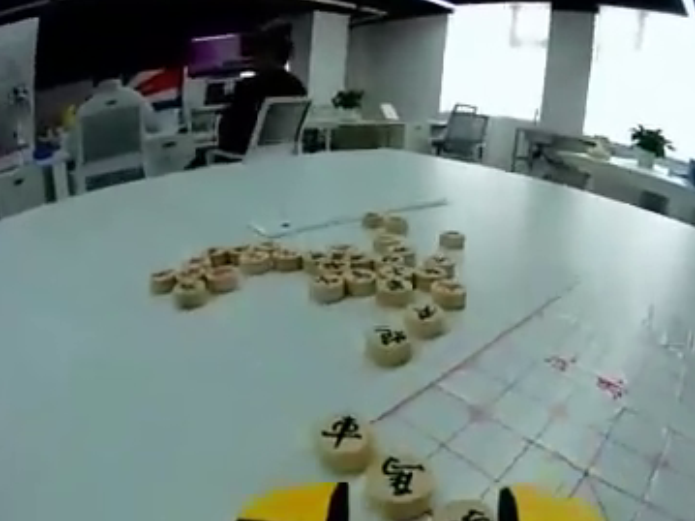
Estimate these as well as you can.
1. How far does the spot at (639, 4) lie from the point of view of this shot?
(1) 6.5 ft (2) 2.5 ft (3) 10.5 ft (4) 4.0 ft
(3) 10.5 ft
2. In terms of depth, which comes first from the camera: the spot at (645, 4) or the red-lined chessboard at (634, 440)?
(1) the red-lined chessboard at (634, 440) (2) the spot at (645, 4)
(1) the red-lined chessboard at (634, 440)
3. Work out which of the spot at (119, 277) and the spot at (612, 39) is closer to the camera.
(1) the spot at (119, 277) (2) the spot at (612, 39)
(1) the spot at (119, 277)
4. Find the depth of the spot at (335, 31).
(1) 20.1 ft (2) 37.5 ft
(1) 20.1 ft
5. The spot at (376, 22): less than 28 ft from camera?
(1) No (2) Yes
(2) Yes
6. Need depth of the spot at (672, 53) from the camera.
(1) 10.2 ft (2) 4.8 ft
(1) 10.2 ft
